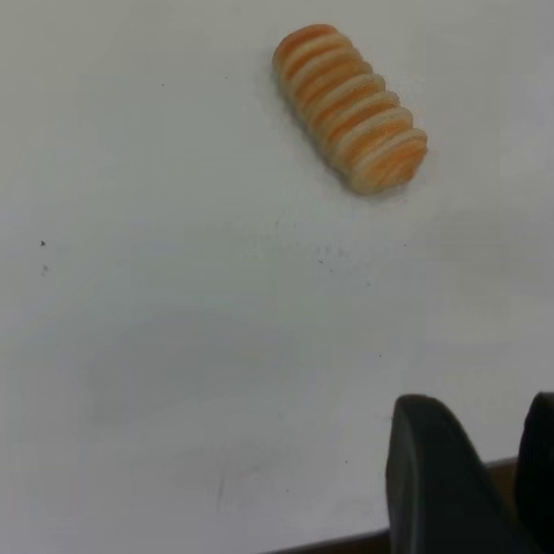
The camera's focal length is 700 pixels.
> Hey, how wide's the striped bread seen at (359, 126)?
61mm.
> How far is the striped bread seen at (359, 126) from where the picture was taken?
481mm.
